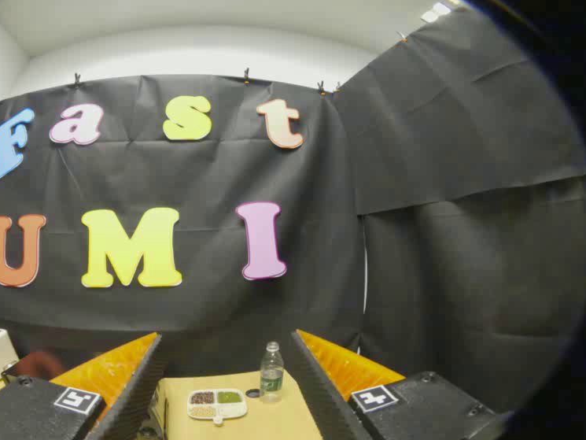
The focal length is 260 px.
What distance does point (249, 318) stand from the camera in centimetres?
80.1

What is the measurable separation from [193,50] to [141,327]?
5.005ft

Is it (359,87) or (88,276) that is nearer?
(88,276)

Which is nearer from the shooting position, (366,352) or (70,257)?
(70,257)

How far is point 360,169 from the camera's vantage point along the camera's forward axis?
1028mm

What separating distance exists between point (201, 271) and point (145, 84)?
0.960 meters

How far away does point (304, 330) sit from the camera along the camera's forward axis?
2.835ft

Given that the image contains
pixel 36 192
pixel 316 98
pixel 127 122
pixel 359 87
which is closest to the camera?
pixel 36 192

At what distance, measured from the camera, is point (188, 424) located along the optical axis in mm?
368

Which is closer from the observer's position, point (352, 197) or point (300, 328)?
point (300, 328)

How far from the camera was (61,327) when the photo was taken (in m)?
0.489

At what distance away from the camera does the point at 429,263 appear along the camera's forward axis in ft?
2.330

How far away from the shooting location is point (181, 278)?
2.446 ft

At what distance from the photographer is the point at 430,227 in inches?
28.04

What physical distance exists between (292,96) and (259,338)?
1.218 metres

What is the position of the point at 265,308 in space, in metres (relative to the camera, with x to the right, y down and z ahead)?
(-0.084, 0.348, 0.831)

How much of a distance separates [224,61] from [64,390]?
1466 millimetres

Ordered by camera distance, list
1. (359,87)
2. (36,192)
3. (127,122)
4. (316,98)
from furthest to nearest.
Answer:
1. (316,98)
2. (359,87)
3. (127,122)
4. (36,192)

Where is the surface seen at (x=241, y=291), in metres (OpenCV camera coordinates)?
(-0.166, 0.275, 0.808)

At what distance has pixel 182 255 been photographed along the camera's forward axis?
0.764m

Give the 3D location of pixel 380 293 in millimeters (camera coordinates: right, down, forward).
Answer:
(351, 300, 891)

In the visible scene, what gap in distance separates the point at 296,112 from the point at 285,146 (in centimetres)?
24.0

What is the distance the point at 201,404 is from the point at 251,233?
0.641 m
